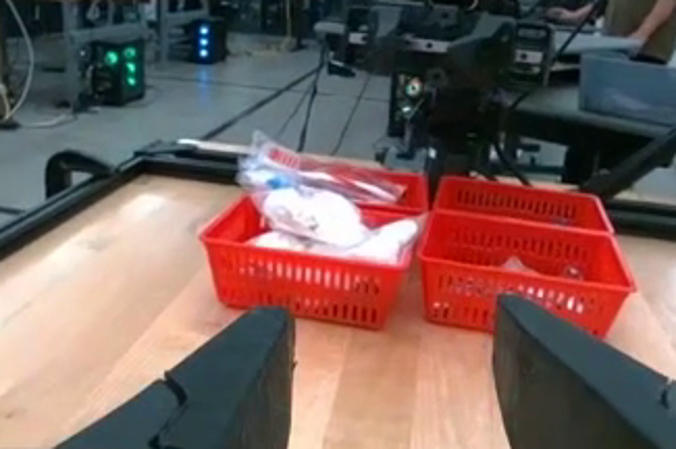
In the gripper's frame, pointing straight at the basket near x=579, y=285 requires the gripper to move down.
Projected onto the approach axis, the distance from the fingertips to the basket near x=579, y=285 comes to 31.6 centimetres.
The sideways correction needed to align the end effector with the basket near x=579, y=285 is 16.0 centimetres right.
